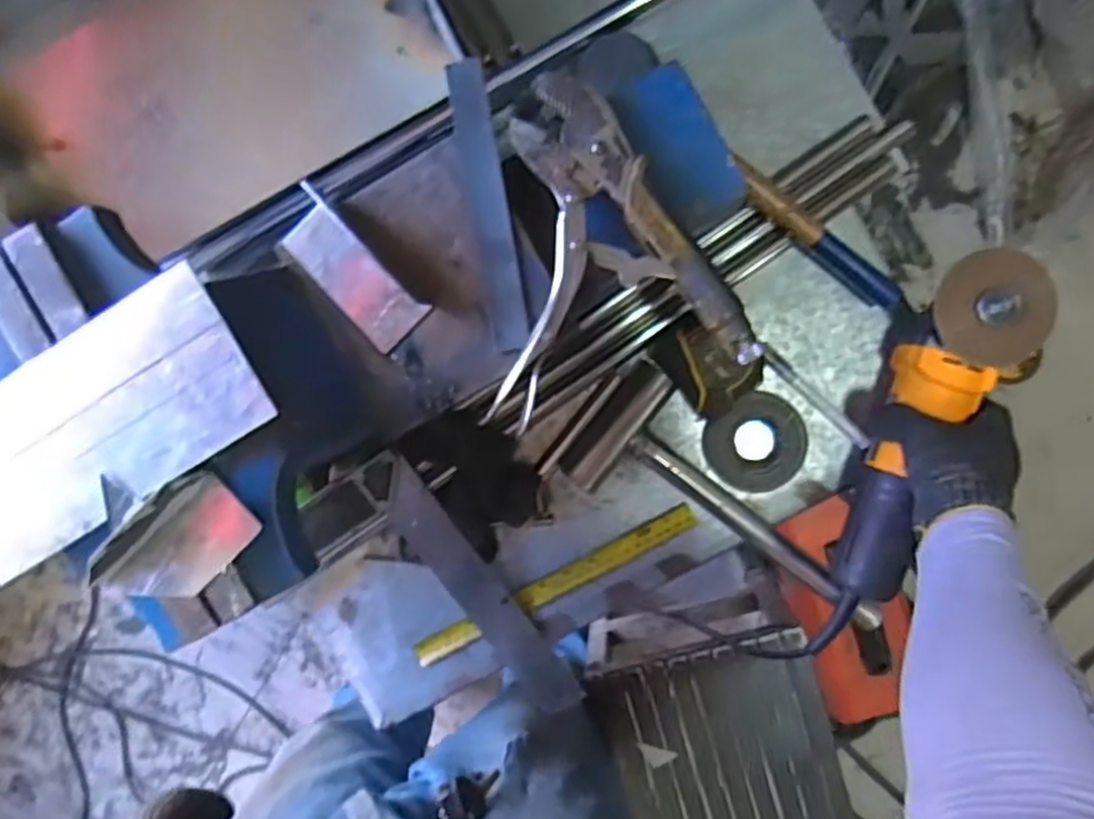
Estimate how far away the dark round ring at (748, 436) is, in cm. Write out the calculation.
Endpoints: (701, 442), (808, 442)
Real size ~ 9.3 cm
Size in pixels = 808 - 701 = 107 px
Focal length ~ 760 px
Depth = focal length * real size / size in pixels = 760 * 9.3 / 107 = 66.1 cm
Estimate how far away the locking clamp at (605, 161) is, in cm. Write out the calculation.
Endpoints: (537, 77), (756, 360)
Real size ~ 22.5 cm
Size in pixels = sqrt((756 - 537)**2 + (360 - 77)**2) = 358 px
Depth = focal length * real size / size in pixels = 760 * 22.5 / 358 = 47.8 cm
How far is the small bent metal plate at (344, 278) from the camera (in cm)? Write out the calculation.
Endpoints: (300, 183), (429, 312)
Real size ~ 12.0 cm
Size in pixels = sqrt((429 - 300)**2 + (312 - 183)**2) = 182 px
Depth = focal length * real size / size in pixels = 760 * 12.0 / 182 = 50.1 cm
